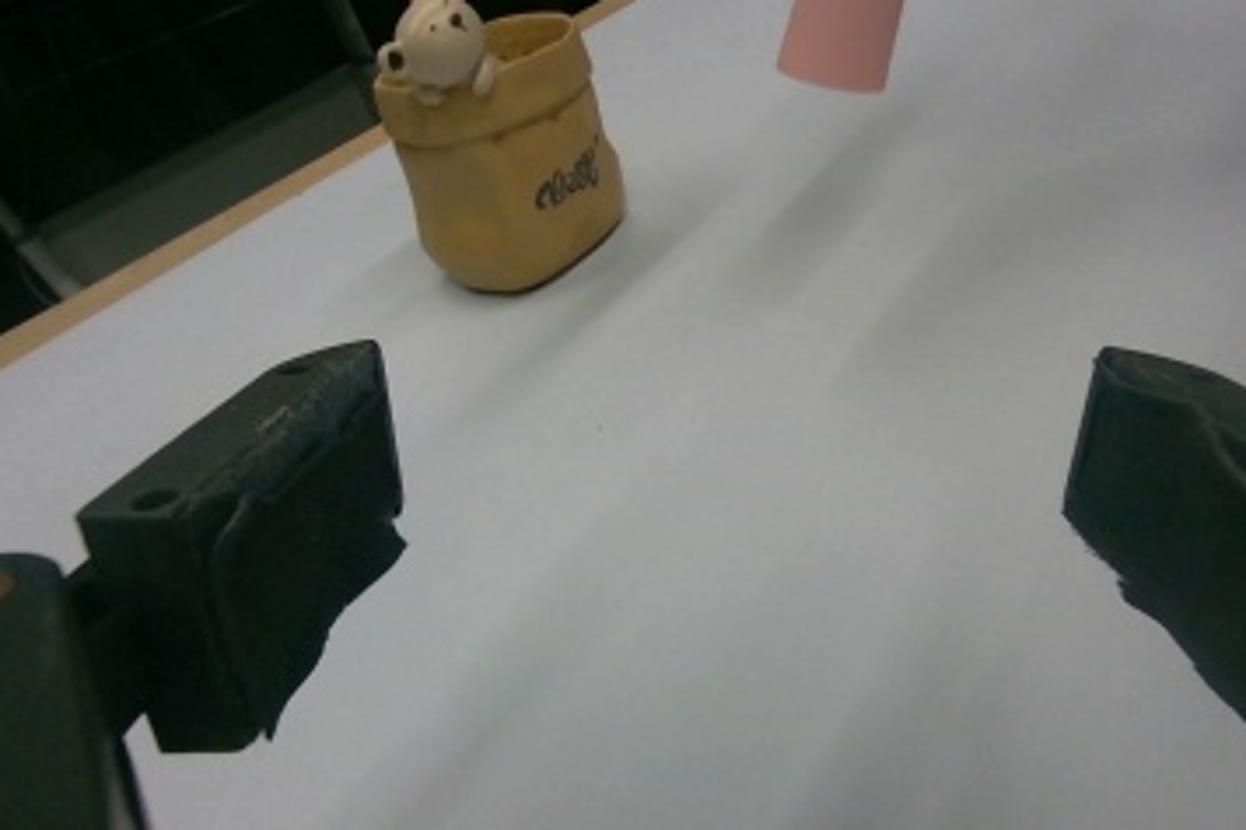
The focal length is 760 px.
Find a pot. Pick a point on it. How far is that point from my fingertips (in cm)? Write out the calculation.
Where the fingertips would meet: at (746, 423), depth ~ 11.2 cm
Pot: at (509, 155), depth ~ 26.1 cm
Ahead = object depth - fingertip depth = 26.1 - 11.2 = 14.9 cm
Right of the fingertips ~ -6.8 cm
Down from the fingertips ~ -8.9 cm
Distance = sqrt(ahead**2 + right**2 + down**2) = sqrt(14.9**2 + (-6.8)**2 + (-8.9)**2) = 18.6 cm
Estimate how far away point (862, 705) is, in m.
0.152
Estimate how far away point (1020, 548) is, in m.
0.172
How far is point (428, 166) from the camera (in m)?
0.266
